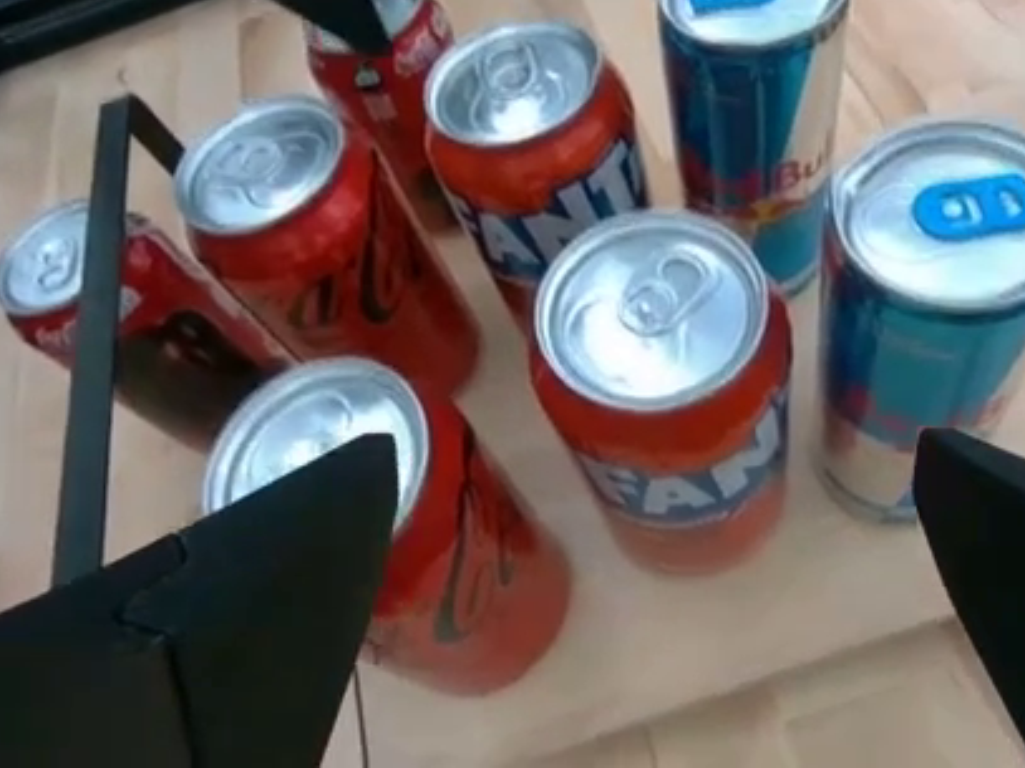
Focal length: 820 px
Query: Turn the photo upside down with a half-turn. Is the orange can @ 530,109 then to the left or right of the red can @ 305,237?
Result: left
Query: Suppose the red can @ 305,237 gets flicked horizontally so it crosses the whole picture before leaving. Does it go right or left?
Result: right
